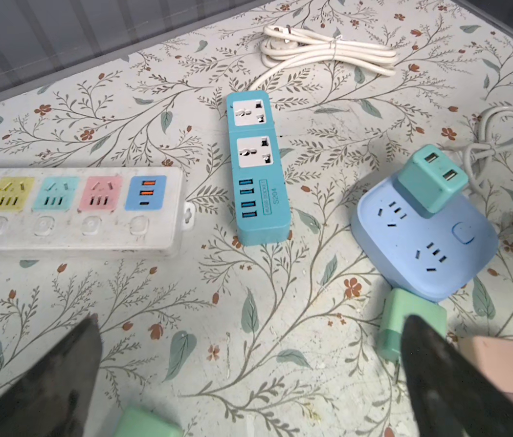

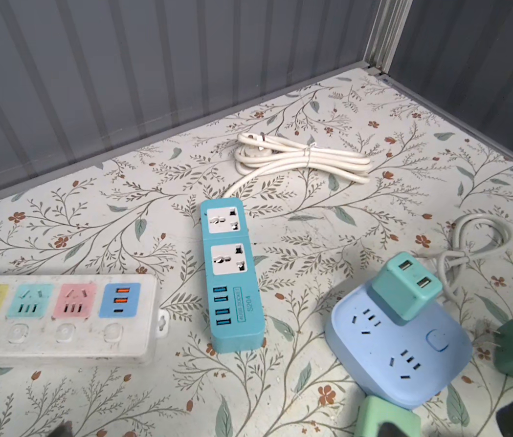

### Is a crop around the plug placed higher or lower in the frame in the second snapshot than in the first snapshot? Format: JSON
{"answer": "lower"}

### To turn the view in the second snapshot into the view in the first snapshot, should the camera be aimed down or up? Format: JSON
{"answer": "down"}

